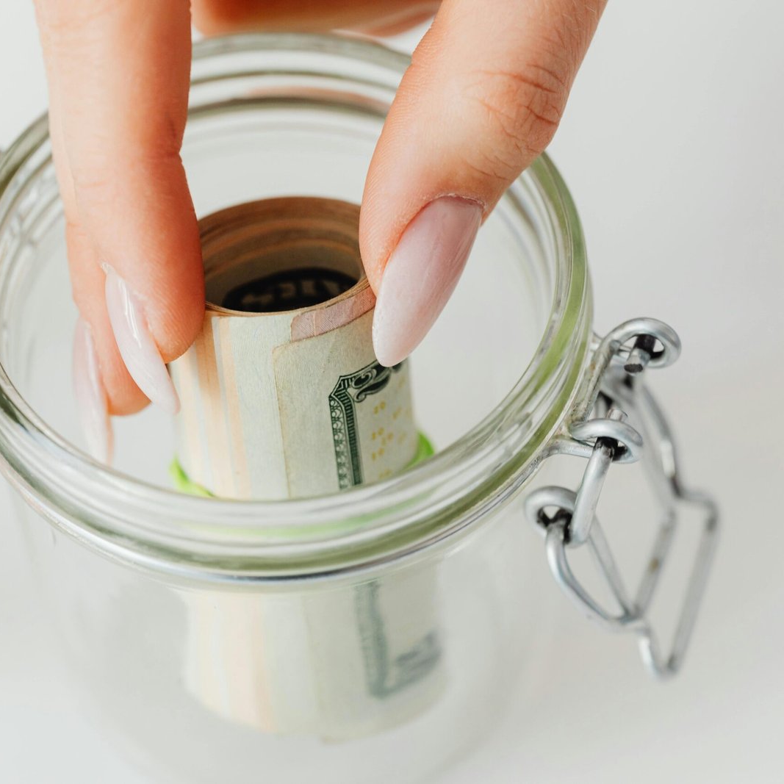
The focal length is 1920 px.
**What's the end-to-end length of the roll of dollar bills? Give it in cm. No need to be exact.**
7 cm

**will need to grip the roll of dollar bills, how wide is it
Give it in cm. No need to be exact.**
3 cm

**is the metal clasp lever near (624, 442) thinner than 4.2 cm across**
yes

